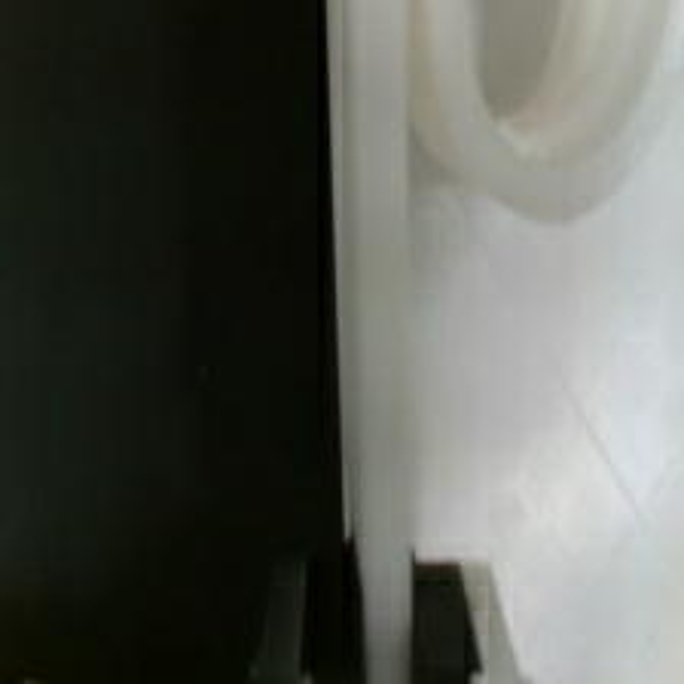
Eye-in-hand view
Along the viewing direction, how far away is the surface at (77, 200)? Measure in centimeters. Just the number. 10.8
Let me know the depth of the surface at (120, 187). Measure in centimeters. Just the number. 10.8
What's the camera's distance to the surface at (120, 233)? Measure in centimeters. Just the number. 10.9
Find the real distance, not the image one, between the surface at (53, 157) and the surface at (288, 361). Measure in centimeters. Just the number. 5.7
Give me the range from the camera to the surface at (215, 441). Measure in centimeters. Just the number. 11.4
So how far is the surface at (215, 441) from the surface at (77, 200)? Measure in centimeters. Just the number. 4.3
